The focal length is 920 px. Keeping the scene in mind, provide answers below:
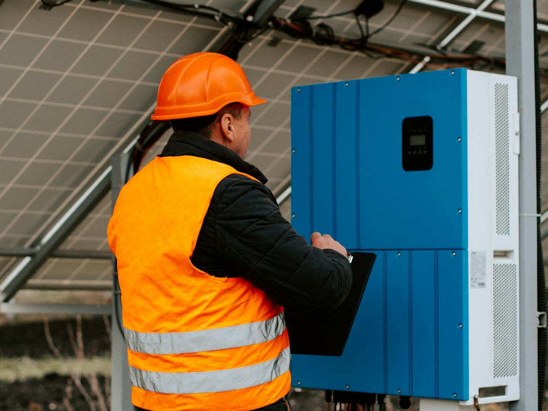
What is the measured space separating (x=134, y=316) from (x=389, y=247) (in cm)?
128

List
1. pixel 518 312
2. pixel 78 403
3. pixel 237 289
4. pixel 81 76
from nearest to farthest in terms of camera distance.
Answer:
pixel 237 289 → pixel 518 312 → pixel 81 76 → pixel 78 403

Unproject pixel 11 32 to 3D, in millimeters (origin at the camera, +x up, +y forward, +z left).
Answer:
(895, 4696, 1357)

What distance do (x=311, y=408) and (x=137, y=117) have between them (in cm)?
535

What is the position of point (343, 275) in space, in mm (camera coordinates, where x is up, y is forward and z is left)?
(-197, 2618, -194)

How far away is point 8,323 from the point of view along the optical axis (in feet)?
48.2

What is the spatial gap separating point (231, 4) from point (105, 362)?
9139 mm

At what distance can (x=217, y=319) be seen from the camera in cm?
253

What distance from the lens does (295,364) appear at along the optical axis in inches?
153

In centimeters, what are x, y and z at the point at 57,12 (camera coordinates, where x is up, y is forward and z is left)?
(101, 475, 113)

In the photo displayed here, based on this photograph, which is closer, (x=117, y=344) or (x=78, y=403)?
(x=117, y=344)

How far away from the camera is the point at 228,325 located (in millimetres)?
2536

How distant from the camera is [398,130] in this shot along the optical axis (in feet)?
11.8

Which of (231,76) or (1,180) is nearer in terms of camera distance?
(231,76)

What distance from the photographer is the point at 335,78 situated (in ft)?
20.1

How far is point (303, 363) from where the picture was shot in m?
3.85

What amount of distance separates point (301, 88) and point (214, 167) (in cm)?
148

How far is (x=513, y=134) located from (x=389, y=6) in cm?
242

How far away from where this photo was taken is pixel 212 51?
5.49 meters

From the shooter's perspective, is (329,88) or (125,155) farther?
(125,155)

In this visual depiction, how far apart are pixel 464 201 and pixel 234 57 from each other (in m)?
2.46

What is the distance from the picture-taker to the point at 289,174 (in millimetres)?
6625

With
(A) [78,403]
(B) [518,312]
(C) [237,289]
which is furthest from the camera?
(A) [78,403]
